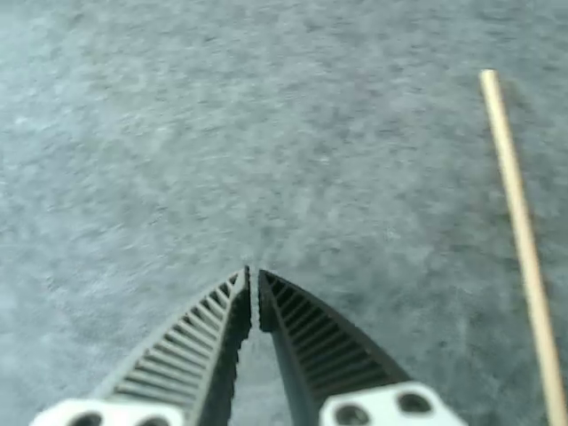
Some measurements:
Depth of point (224,161) from the viewer?
0.190m
Measured from the camera, is point (112,19) farther than point (555,325)? Reply YES or NO.
YES
Judging from the image, how far is point (288,122) from point (19,133)?
0.141m
How far away does point (288,122) sit from the point where this was shot?
0.193m
So how far away from us is point (295,163) in this picture?
0.185m
Range to point (19,133)?
0.210m
From this vantage point, how far off is point (62,113)?
0.211m
Give the 3D distance separating point (224,161) and point (295,163).
0.033m
